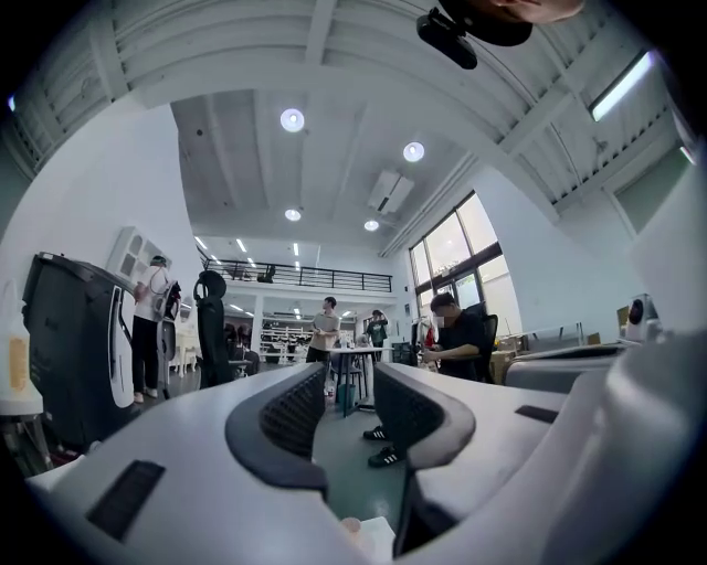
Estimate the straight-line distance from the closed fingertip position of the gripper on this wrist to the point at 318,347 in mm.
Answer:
2548

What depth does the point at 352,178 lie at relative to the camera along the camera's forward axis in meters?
5.11

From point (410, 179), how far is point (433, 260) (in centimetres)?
297.2

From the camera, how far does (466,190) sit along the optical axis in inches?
159.80

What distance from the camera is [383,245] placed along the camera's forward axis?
7617 millimetres

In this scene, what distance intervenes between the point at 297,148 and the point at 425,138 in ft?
12.38

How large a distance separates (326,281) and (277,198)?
389.1cm

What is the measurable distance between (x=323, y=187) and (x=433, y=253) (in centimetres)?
464.0

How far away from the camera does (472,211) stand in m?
4.10

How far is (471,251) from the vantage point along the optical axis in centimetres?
408.2

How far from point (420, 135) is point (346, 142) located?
210.9 cm

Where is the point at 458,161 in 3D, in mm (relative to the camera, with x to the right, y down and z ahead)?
(2844, -3233, 3387)

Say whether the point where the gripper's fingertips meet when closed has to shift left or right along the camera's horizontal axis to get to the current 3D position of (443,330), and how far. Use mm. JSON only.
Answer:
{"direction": "right", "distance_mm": 840}

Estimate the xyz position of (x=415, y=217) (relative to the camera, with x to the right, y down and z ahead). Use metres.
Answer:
(2.220, -2.265, 5.342)

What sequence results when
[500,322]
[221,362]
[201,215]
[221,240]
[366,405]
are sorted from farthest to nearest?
[221,240] > [201,215] > [500,322] > [366,405] > [221,362]

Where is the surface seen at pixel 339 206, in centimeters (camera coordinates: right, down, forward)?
(-47.7, -305.1, 629.1)

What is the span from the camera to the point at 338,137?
3834 mm

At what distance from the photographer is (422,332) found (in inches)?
181.29

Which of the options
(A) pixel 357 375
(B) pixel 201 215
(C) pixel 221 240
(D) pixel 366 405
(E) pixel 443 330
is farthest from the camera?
(C) pixel 221 240

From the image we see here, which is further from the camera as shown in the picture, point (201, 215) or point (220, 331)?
point (201, 215)

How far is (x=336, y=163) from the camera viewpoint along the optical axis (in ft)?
15.21

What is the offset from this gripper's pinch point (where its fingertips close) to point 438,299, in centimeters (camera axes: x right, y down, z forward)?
(74.8, 9.1, 125.3)

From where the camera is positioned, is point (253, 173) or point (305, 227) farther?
point (305, 227)

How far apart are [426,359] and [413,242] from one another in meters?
6.24

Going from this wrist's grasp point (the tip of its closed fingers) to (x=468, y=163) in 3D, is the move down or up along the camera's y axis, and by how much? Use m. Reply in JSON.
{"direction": "up", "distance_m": 3.166}

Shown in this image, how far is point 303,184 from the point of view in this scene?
532.0 centimetres

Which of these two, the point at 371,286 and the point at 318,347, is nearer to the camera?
the point at 318,347
